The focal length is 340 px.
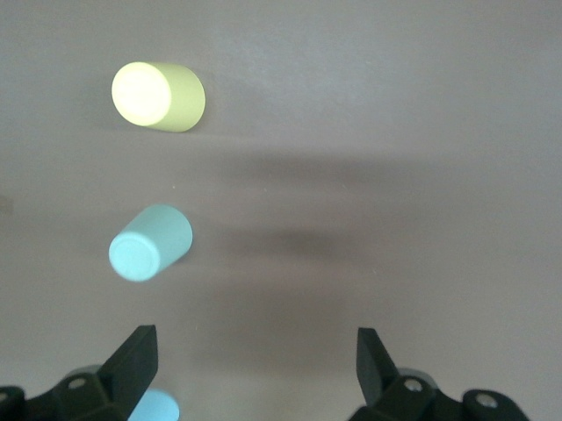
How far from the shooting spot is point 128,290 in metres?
0.463

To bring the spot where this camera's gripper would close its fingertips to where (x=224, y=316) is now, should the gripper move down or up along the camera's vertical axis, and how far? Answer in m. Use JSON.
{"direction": "down", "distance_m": 0.083}

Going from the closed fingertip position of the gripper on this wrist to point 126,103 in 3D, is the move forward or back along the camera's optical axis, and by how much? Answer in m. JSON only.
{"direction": "forward", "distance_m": 0.151}

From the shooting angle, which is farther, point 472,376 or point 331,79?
point 472,376

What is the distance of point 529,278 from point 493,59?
0.877 feet

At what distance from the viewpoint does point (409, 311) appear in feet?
1.453

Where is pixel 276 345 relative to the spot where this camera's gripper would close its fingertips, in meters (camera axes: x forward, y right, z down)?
(0.306, 0.001, 0.125)

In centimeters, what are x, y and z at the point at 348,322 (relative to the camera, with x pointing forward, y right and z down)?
(45.3, 8.7, 14.8)

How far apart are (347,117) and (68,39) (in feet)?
1.076

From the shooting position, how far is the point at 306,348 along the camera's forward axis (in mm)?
468

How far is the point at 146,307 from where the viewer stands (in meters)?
0.468

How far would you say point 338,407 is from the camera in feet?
1.613

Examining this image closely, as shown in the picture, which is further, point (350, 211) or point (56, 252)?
point (56, 252)

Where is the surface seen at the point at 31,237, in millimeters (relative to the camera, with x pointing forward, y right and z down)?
(451, -338, 34)

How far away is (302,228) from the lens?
42.2 cm

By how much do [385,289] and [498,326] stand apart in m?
0.157

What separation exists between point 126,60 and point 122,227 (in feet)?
0.664

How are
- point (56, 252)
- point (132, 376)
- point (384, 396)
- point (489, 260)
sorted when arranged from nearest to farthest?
point (384, 396), point (132, 376), point (489, 260), point (56, 252)

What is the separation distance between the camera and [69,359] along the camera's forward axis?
501 millimetres

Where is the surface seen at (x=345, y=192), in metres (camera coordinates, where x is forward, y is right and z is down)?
(0.407, 0.074, -0.023)

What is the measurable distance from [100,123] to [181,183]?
0.389ft

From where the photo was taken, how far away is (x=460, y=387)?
18.45 inches

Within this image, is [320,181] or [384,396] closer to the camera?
[384,396]

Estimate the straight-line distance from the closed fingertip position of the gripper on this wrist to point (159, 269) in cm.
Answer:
23.6

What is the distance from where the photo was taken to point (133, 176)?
1.375ft

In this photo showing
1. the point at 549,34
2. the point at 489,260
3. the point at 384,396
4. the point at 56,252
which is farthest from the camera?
the point at 56,252

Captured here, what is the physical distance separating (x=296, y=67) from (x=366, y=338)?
319 millimetres
